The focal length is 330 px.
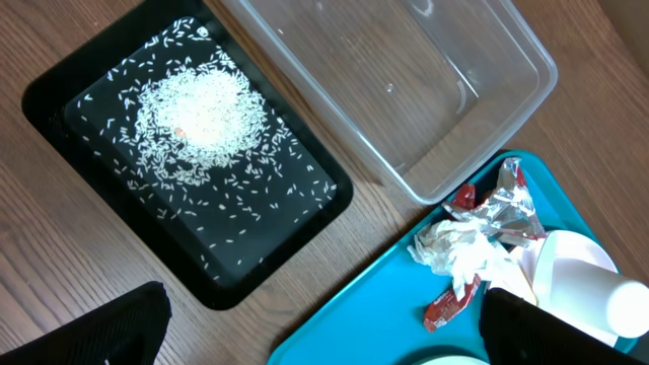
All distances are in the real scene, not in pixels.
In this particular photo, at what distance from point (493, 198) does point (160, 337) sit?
35.1 centimetres

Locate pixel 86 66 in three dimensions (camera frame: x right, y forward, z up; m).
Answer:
(-0.223, 0.305, 0.109)

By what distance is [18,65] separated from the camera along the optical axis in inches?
12.59

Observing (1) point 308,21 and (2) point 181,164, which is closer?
(2) point 181,164

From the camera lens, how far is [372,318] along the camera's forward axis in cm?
37.4

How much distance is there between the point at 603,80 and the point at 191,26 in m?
0.51

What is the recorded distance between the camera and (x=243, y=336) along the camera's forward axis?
0.36 m

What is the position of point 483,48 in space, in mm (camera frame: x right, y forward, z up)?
(163, 338, 140)

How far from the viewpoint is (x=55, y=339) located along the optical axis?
0.06 metres

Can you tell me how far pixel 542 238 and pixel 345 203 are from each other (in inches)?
9.04

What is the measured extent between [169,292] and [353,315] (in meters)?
0.20

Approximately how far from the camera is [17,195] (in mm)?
320

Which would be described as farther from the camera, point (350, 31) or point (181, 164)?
point (350, 31)

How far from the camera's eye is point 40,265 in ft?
1.06

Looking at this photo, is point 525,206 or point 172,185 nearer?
point 172,185

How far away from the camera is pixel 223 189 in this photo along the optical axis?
348 millimetres

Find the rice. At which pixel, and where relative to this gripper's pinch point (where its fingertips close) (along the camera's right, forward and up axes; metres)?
(204, 105), offset (-0.126, 0.249, 0.115)

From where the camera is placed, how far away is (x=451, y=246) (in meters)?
0.32
